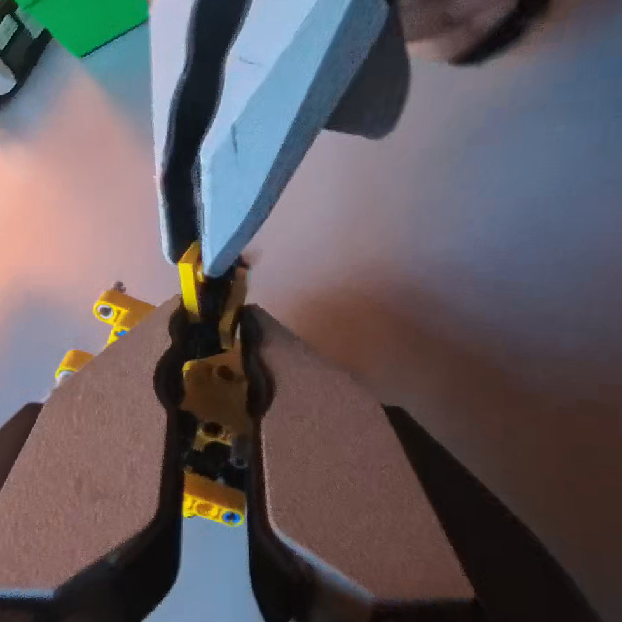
Question: what is distance of pixel 556,532 to the camera
Use centimeters. Reply in plain English.
Answer: I'd estimate 14.1cm.

Question: i need the depth for pixel 308,0
Use centimeters. Reply in plain English.
Answer: The depth is 10.1cm.

Question: i need the depth for pixel 128,399
Use centimeters. Reply in plain English.
Answer: Maybe 9.0cm.

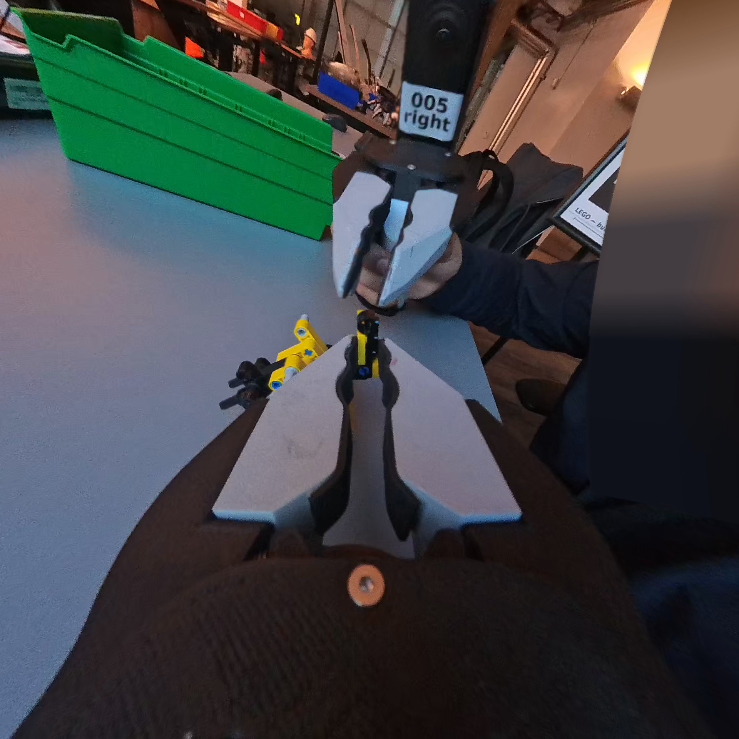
Question: what is distance of pixel 17,244 to the camera
Use centimeters. Reply in plain English.
Answer: I'd estimate 21.5cm.

Question: i need the depth for pixel 469,449
Use centimeters. Reply in plain English.
Answer: The depth is 7.9cm.

Question: i need the depth for pixel 381,242
Use centimeters. Reply in plain English.
Answer: Maybe 23.1cm.

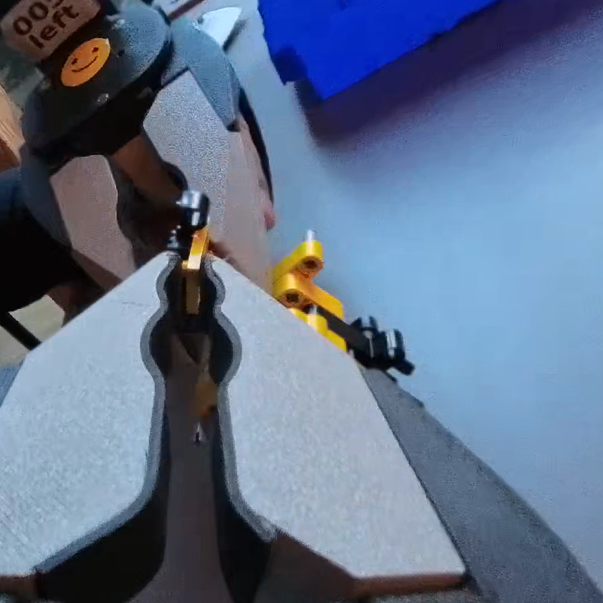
Question: what is distance of pixel 573,240 to the camera
Use centimeters. Reply in plain English.
Answer: I'd estimate 24.1cm.

Question: i need the depth for pixel 408,426
Use centimeters. Reply in plain English.
Answer: The depth is 8.9cm.

Question: i need the depth for pixel 128,307
Use centimeters. Reply in plain English.
Answer: Maybe 10.6cm.

